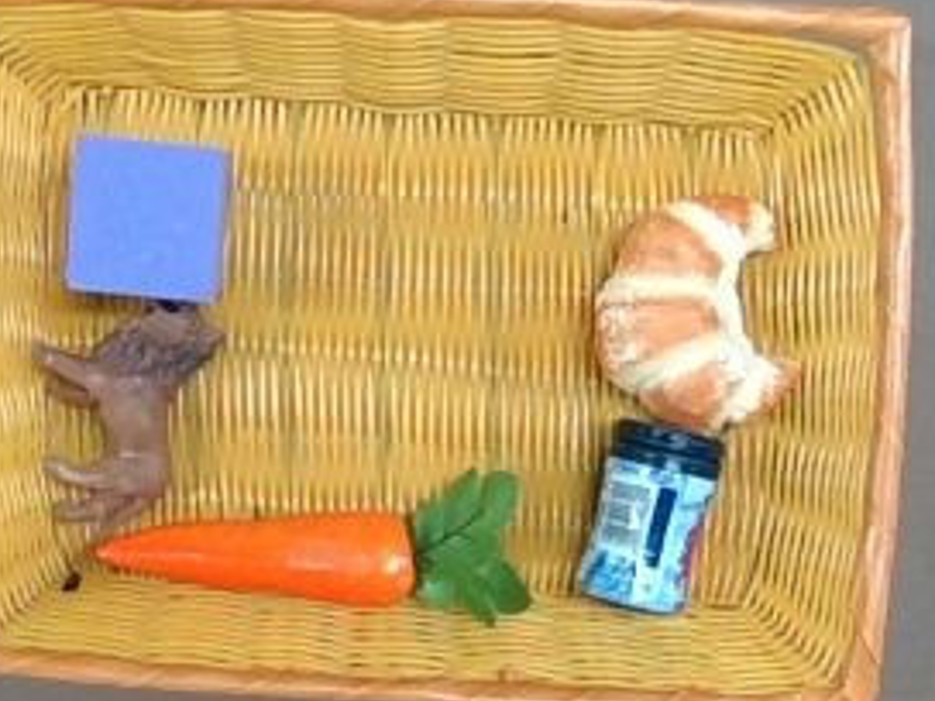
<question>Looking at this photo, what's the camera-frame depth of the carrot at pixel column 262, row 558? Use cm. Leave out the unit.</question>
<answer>58.8</answer>
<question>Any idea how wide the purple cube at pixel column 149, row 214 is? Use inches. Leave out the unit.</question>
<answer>2.5</answer>
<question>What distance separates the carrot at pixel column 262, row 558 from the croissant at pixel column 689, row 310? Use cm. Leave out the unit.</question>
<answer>21.0</answer>
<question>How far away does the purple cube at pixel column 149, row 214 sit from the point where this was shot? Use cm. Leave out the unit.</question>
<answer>53.3</answer>
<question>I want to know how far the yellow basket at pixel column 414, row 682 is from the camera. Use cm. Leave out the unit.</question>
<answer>56.1</answer>
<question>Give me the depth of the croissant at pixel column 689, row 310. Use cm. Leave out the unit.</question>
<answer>55.1</answer>
